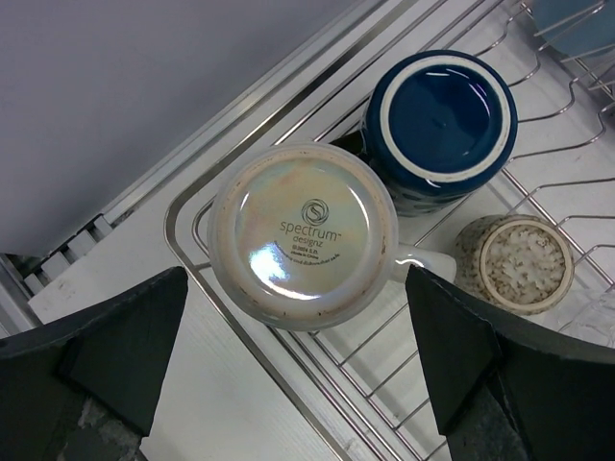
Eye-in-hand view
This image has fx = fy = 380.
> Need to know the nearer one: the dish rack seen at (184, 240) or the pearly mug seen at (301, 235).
pearly mug
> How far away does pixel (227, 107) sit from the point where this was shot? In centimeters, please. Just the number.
33
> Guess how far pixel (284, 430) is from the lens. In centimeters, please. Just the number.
29
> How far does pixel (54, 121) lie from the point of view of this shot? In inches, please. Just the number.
10
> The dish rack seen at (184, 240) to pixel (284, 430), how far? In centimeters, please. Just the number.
17
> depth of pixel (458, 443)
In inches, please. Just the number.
4
